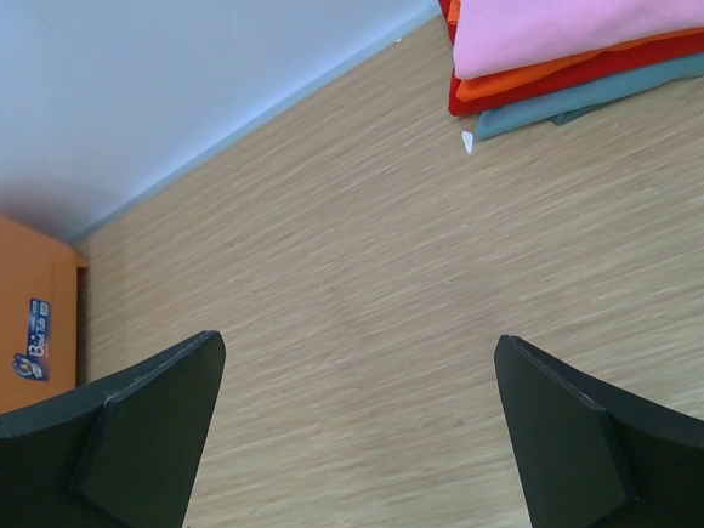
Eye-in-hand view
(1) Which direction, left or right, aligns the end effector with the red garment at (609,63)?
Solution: right
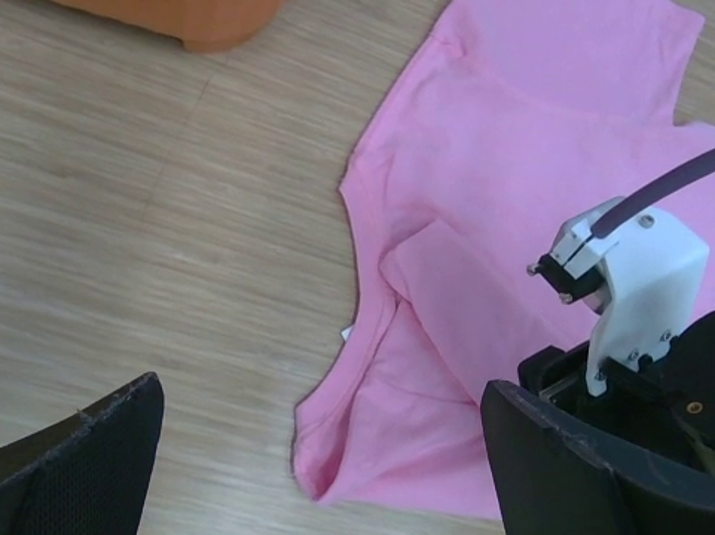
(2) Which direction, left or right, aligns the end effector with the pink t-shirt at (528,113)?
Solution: right
